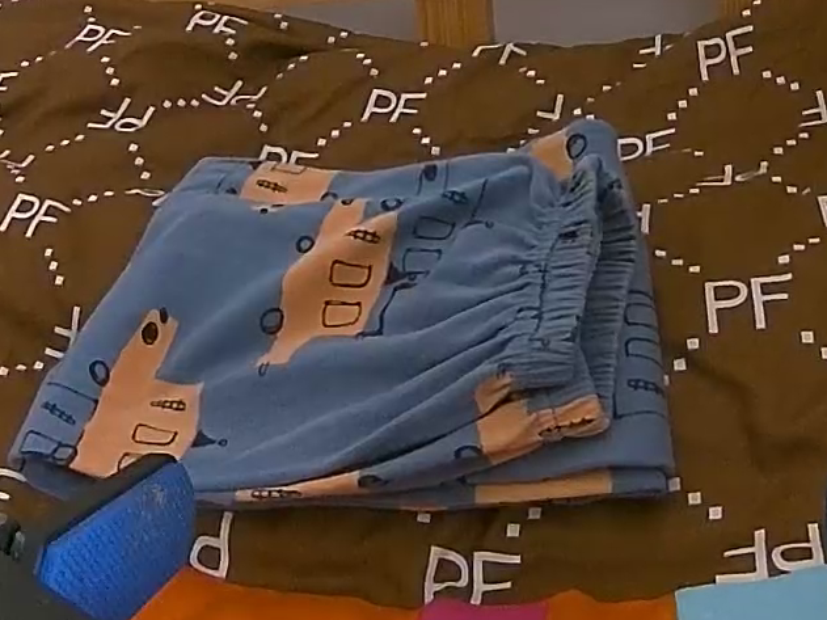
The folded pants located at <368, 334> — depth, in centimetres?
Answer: 35.0 centimetres.
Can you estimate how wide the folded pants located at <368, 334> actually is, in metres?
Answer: 0.217 metres.
